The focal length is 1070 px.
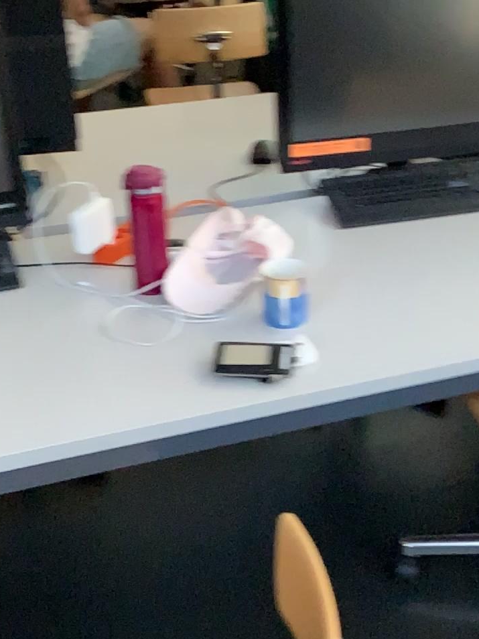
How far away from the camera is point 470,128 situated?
2.18m

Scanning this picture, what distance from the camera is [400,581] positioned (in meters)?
2.24

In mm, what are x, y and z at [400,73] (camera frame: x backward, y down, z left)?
(-2010, -468, -306)

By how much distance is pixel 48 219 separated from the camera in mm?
2017

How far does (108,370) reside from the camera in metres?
1.59

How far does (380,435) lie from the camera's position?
2.63m

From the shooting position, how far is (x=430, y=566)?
227 centimetres

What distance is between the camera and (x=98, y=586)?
223 cm

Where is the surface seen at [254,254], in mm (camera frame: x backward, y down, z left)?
(-1835, -112, -26)

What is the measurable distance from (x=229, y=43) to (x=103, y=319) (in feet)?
6.78

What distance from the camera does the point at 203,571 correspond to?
2.27 metres

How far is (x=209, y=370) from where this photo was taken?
1589 mm

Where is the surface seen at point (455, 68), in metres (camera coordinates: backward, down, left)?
(-2.03, -0.48, -0.42)

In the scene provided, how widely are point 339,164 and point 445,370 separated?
0.66 m
